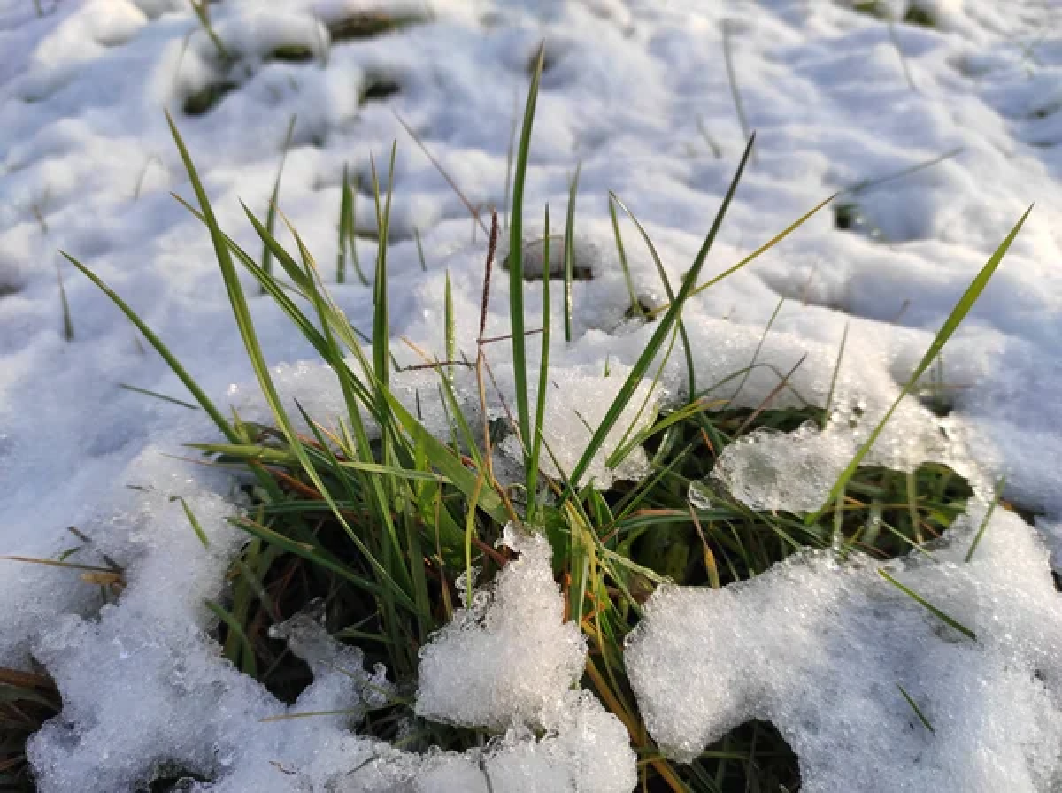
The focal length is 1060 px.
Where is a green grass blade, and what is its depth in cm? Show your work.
Position in the image: (262, 365)
Opposite edges: (167, 114), (407, 606)
Size in pixels = √((407 − 167)² + (606 − 114)²) = 547 px
Physical size ≈ 13.6 cm
Depth = focal length × physical size / size in pixels = 1060 × 13.6 / 547 = 26.4 cm
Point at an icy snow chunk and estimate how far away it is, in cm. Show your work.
Position in the image: (505, 650)
Opposite edges: (459, 723), (551, 553)
Size in pixels = √((551 − 459)² + (723 − 553)²) = 193 px
Physical size ≈ 5.1 cm
Depth = focal length × physical size / size in pixels = 1060 × 5.1 / 193 = 28.0 cm
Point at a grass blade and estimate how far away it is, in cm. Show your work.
Position in the image: (519, 259)
Opposite edges: (526, 464), (544, 43)
Size in pixels = √((544 − 526)² + (464 − 43)²) = 421 px
Physical size ≈ 10.0 cm
Depth = focal length × physical size / size in pixels = 1060 × 10.0 / 421 = 25.2 cm
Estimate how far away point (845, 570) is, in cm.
31.5
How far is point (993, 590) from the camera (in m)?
0.31
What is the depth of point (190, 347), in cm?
42.0
